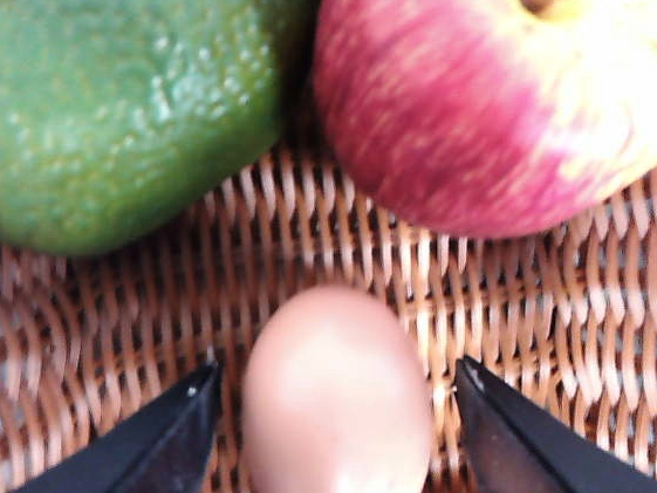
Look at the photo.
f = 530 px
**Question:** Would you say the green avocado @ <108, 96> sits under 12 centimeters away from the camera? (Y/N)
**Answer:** Y.

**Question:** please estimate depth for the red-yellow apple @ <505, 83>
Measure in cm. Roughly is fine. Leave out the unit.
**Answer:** 7

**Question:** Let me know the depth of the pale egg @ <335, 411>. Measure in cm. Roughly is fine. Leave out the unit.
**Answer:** 11

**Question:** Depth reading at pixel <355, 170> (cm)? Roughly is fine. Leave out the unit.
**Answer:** 10

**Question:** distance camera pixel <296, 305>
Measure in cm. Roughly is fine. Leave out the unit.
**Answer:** 12

